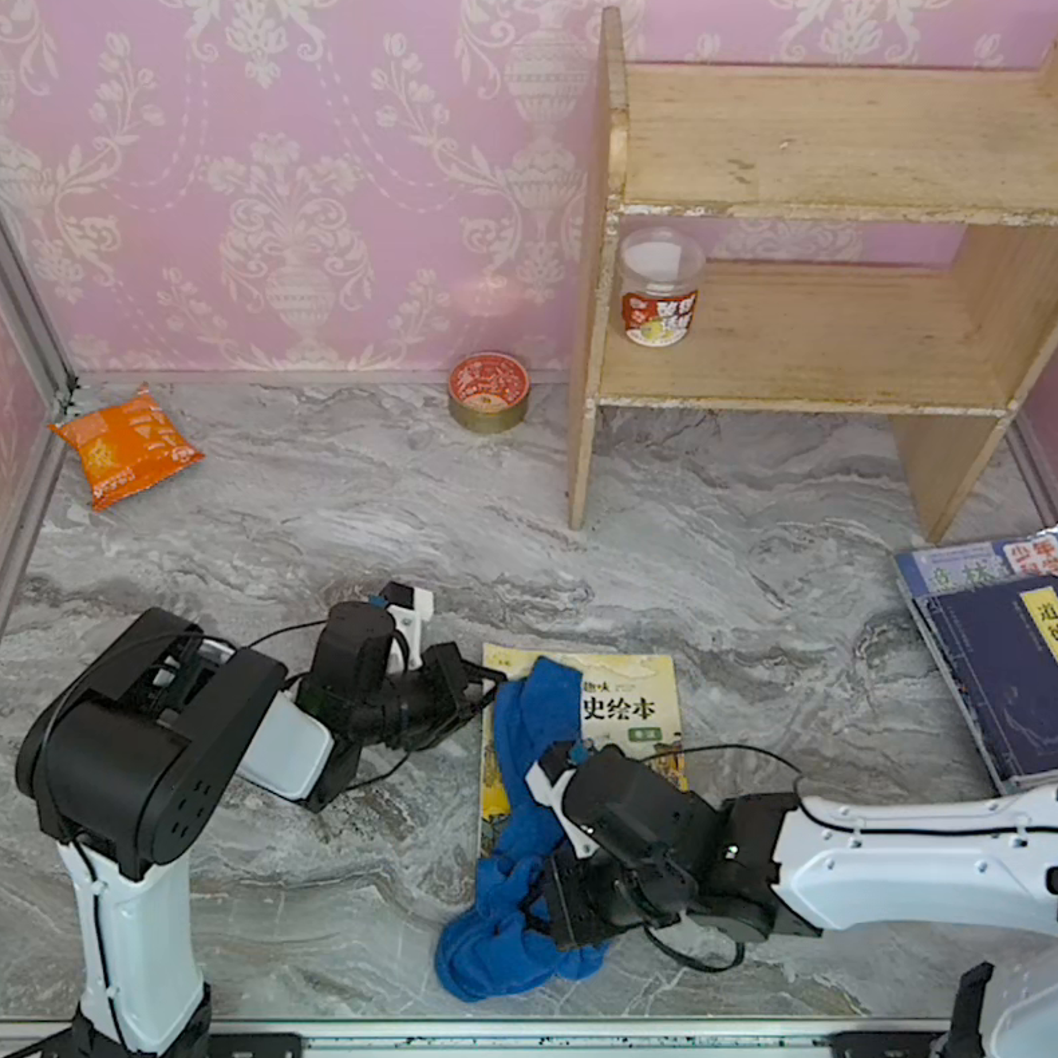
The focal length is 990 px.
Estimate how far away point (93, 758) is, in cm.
50.9
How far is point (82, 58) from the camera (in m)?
0.963
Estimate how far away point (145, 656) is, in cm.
56.3
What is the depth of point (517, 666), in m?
0.960
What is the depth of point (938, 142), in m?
0.815
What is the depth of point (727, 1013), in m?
0.780
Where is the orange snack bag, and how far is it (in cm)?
(126, 447), 111.5 cm
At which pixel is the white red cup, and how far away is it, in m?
(660, 267), 0.949 m
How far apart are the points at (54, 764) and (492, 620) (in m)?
0.551
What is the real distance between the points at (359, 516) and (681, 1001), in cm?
56.6
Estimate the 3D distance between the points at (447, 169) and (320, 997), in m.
0.787
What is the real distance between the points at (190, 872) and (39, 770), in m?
0.383
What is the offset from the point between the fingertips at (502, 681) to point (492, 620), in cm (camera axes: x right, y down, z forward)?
-1.0, -5.0, 5.4
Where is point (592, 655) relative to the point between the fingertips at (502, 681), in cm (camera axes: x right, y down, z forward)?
8.9, -1.9, 2.7
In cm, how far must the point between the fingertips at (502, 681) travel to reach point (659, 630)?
17.2
